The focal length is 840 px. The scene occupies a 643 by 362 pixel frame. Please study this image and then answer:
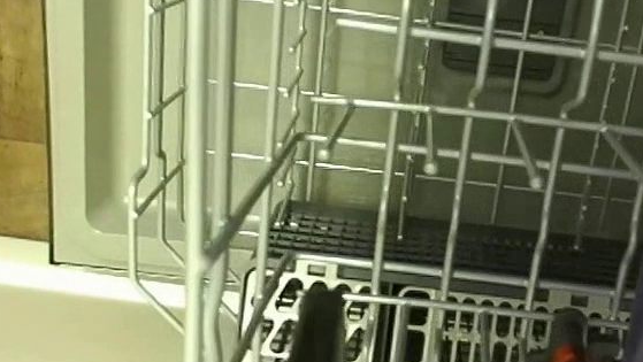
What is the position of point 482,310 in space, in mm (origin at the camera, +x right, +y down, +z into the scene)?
(96, 78, 493)

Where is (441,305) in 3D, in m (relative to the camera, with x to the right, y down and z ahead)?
(0.071, 0.073, 0.488)

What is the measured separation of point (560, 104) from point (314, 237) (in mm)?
246

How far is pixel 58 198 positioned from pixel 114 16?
168 mm

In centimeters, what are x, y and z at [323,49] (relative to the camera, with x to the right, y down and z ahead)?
(0.3, -10.6, 69.9)

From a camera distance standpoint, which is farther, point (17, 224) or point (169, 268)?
point (17, 224)

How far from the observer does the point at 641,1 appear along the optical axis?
65.2cm

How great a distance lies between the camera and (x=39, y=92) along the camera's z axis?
3.092 ft

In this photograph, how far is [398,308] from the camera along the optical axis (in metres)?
0.552

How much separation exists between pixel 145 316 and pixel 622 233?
0.478 m

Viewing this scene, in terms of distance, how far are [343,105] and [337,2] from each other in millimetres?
82

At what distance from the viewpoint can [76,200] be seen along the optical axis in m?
0.765

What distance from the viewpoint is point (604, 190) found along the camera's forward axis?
695 mm

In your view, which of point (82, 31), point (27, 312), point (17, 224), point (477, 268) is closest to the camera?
point (477, 268)

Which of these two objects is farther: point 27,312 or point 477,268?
point 27,312

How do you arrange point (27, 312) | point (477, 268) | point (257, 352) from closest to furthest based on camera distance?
1. point (257, 352)
2. point (477, 268)
3. point (27, 312)

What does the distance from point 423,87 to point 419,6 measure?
0.066 meters

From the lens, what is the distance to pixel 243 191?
0.753 metres

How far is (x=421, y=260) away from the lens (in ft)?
1.905

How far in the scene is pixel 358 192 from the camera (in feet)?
2.425

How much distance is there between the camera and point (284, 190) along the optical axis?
0.737 meters

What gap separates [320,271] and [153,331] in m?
0.341

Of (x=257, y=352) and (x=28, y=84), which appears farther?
(x=28, y=84)
